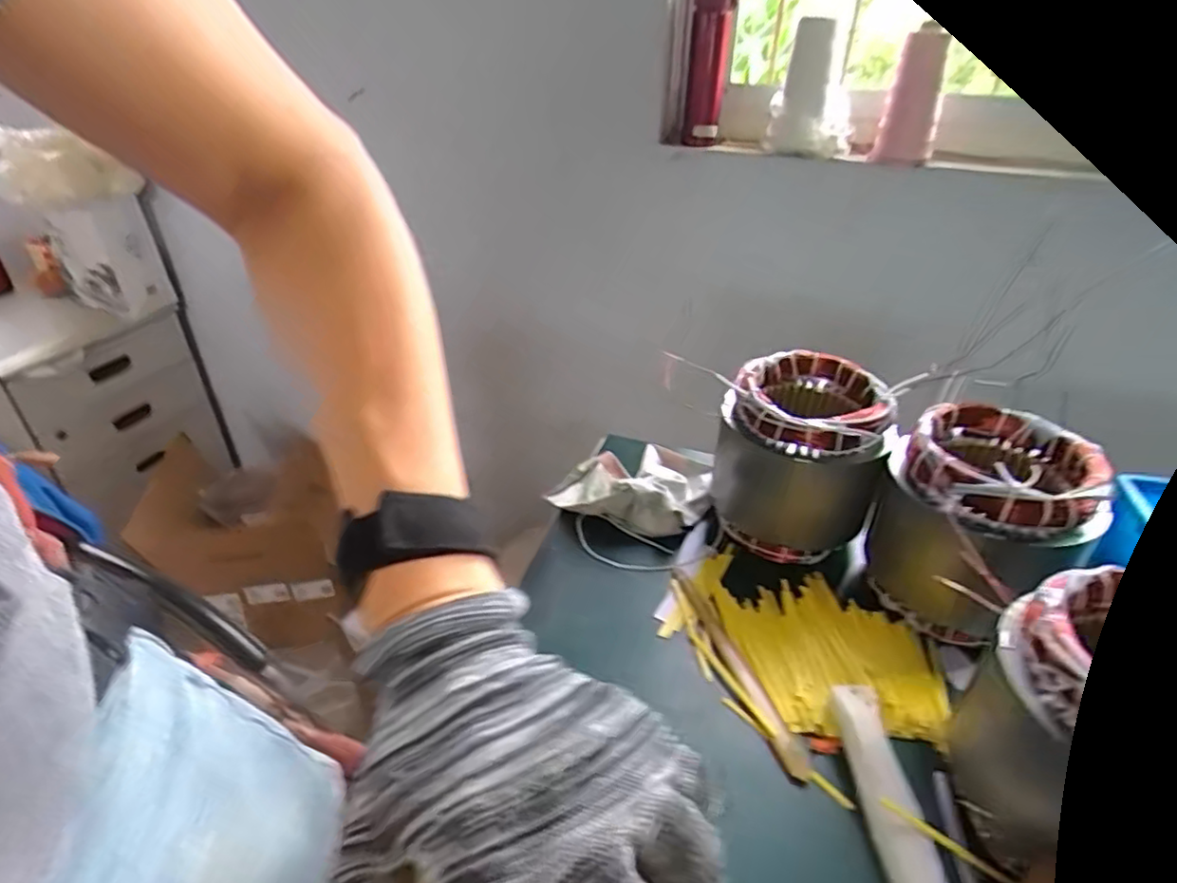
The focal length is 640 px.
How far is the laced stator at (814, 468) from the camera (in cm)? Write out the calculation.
Edges: (804, 349), (804, 563)
True size ≈ 21.1 cm
Apparent size = 563 - 349 = 214 px
Depth = focal length × true size / apparent size = 640 × 21.1 / 214 = 63.1 cm
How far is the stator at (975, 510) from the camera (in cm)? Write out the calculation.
Edges: (870, 521), (1111, 521)
True size ≈ 20.7 cm
Apparent size = 1111 - 870 = 241 px
Depth = focal length × true size / apparent size = 640 × 20.7 / 241 = 55.0 cm
